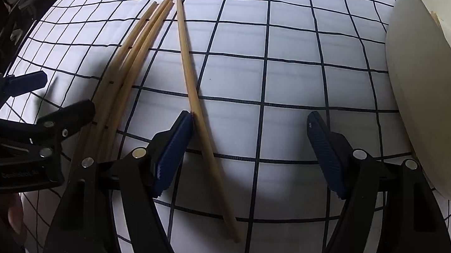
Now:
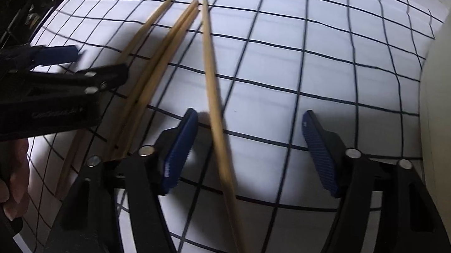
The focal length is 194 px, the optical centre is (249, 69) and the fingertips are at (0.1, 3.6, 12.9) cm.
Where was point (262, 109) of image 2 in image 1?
[234, 75]
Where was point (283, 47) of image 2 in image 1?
[250, 24]
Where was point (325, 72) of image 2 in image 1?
[290, 40]
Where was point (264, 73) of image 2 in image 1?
[233, 46]
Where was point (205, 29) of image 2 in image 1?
[180, 17]
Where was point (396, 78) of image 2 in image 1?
[360, 41]
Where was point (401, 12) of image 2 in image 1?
out of view
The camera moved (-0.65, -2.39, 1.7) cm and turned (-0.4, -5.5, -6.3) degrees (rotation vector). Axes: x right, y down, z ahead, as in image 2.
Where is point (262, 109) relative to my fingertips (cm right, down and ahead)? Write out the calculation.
Same point in image 1: (234, 75)
Lens distortion: small
Without the rotation = (234, 75) rotated by (0.4, 5.5, 6.3) degrees = (252, 73)
Shift in y = 73 - 109 = -36 px
Pixels from centre = 73 - 69 = 4 px
Depth = (focal length × move down - pixels from centre × move ahead) / shift = (194 × (-2.39) - 4 × 1.7) / (-36) = (-463.66 - 6.8) / (-36) = -470.46 / (-36) = 13.1 cm
Right of the camera = (x - centre x) × depth / focal length = (262 - 249) × 13.1 / 194 = 0.9 cm
Down from the camera = (y - centre y) × depth / focal length = (109 - 69) × 13.1 / 194 = 2.7 cm
Offset = (right, down, depth) - fingertips = (0.9, 2.7, 13.1) - (0.1, 3.6, 12.9) = (0.8, -0.9, 0.2) cm
Is that point where the fingertips would close? yes
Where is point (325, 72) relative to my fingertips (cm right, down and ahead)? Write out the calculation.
Same point in image 1: (290, 40)
Lens distortion: small
Without the rotation = (290, 40) rotated by (0.4, 5.5, 6.3) degrees = (313, 44)
Shift in y = 44 - 72 = -28 px
Pixels from centre = 44 - 69 = -25 px
Depth = (focal length × move down - pixels from centre × move ahead) / shift = (194 × (-2.39) - (-25) × 1.7) / (-28) = (-463.66 - (-42.5)) / (-28) = -421.16 / (-28) = 15.0 cm
Right of the camera ≈ 6.3 cm
Down from the camera ≈ 0.2 cm
Offset = (right, down, depth) - fingertips = (6.3, 0.2, 15.0) - (0.1, 3.6, 12.9) = (6.2, -3.4, 2.1) cm
Is that point where the fingertips would close? no
